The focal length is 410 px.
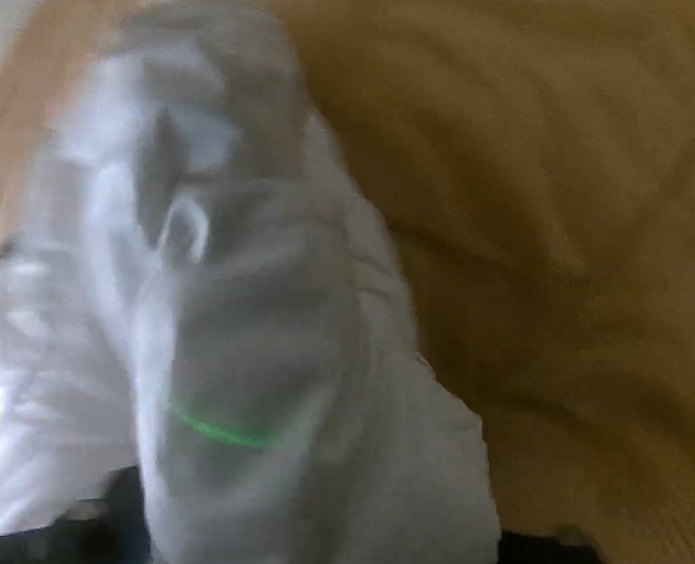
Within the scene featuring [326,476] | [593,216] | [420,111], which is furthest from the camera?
[420,111]

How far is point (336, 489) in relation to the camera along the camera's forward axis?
0.06 metres

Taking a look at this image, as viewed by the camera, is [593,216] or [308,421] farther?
[593,216]

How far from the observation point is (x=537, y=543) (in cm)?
6.1

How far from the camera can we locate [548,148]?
95mm

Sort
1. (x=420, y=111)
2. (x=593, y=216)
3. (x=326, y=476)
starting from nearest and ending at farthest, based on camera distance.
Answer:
1. (x=326, y=476)
2. (x=593, y=216)
3. (x=420, y=111)

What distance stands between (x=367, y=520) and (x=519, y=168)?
0.295ft

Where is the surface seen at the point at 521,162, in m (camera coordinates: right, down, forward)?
(0.047, -0.032, 0.098)

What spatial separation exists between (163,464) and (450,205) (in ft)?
0.30

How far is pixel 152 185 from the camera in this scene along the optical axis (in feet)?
0.25

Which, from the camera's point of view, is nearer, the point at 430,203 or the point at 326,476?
the point at 326,476

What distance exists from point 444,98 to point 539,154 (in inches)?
1.31

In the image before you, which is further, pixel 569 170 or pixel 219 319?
pixel 569 170

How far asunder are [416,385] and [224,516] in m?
0.04

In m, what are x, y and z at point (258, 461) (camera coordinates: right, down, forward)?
(-0.013, 0.029, 0.059)

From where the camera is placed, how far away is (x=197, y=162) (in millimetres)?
79

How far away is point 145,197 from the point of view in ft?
0.25

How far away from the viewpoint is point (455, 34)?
112 millimetres

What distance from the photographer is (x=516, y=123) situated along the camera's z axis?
0.330ft

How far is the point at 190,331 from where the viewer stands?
0.06m

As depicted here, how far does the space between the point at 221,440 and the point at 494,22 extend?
0.452ft

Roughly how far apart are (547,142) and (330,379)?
0.277 feet

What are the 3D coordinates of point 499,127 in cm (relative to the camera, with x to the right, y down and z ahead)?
(4.4, -4.3, 10.3)
